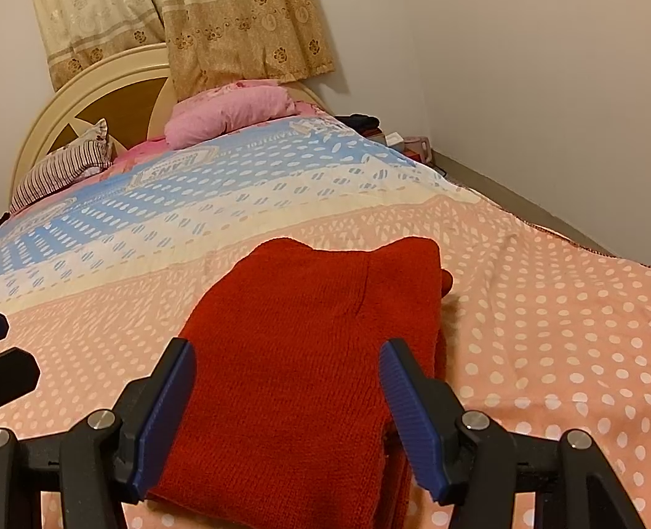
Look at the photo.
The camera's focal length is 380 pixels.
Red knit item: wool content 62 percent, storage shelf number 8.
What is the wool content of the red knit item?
62 percent

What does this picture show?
A folded red knit garment lies on a bed with a dotted cover, between two black and blue gripper fingers, with pillows and a curved headboard behind.

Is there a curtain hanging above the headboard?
Yes, a patterned curtain hangs above the headboard.

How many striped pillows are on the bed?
One

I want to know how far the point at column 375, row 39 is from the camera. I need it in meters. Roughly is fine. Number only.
1.7

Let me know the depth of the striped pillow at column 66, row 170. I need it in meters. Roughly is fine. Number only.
1.4

